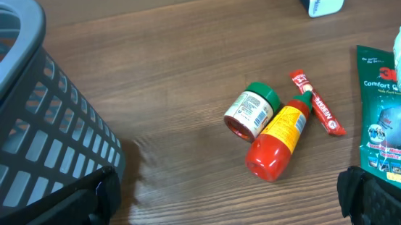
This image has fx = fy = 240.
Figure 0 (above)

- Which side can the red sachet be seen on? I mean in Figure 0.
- right
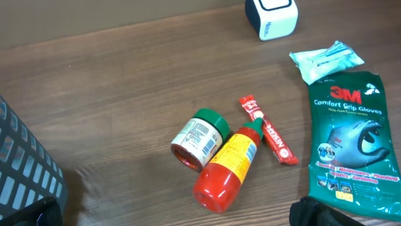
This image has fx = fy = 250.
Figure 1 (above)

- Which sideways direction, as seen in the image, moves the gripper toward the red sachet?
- right
